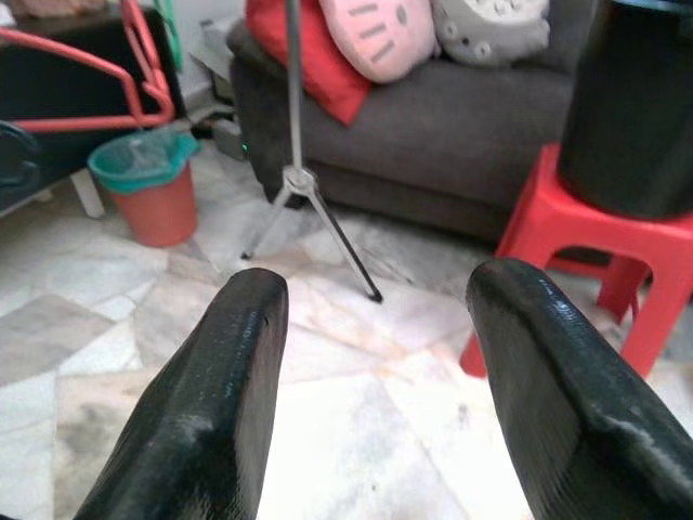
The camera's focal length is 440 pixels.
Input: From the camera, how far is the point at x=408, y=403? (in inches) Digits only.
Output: 36.3
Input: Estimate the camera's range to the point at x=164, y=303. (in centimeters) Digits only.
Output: 111.9
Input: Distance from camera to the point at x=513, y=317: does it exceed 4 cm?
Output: yes
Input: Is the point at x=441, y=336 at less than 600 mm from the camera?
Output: no
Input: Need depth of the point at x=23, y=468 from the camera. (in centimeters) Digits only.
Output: 80.8
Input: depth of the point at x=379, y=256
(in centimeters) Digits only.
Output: 128.0
